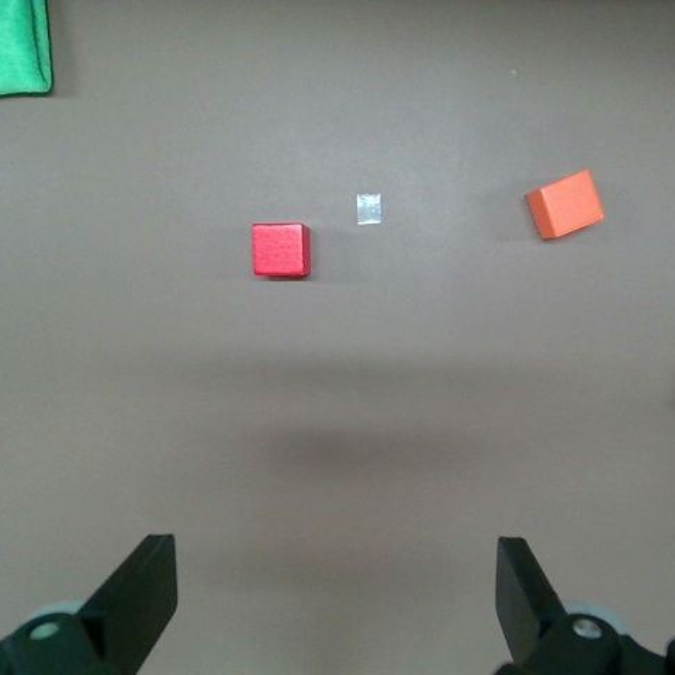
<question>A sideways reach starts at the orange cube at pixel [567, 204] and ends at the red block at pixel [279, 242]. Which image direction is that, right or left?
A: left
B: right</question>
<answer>A</answer>
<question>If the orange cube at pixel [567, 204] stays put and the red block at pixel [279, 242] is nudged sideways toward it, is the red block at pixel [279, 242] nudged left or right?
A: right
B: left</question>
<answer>A</answer>
